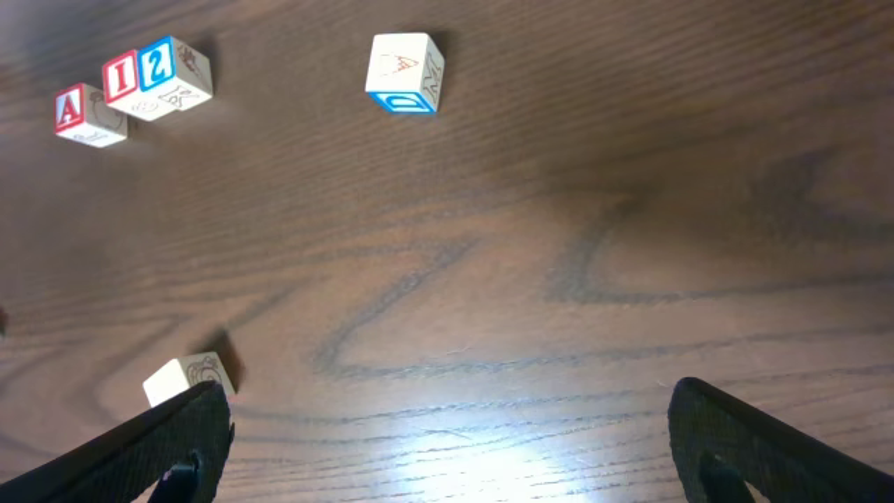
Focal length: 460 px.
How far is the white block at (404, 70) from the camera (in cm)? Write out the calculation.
Physical size: about 3.8 cm
Opposite edges: (402, 111), (407, 33)
Size in pixels = sqrt((407 - 402)^2 + (111 - 33)^2) = 78 px
Distance from the camera = focal length * physical size / size in pixels = 460 * 3.8 / 78 = 22.4 cm
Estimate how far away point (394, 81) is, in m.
0.224
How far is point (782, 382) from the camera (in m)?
0.186
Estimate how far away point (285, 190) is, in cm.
27.3
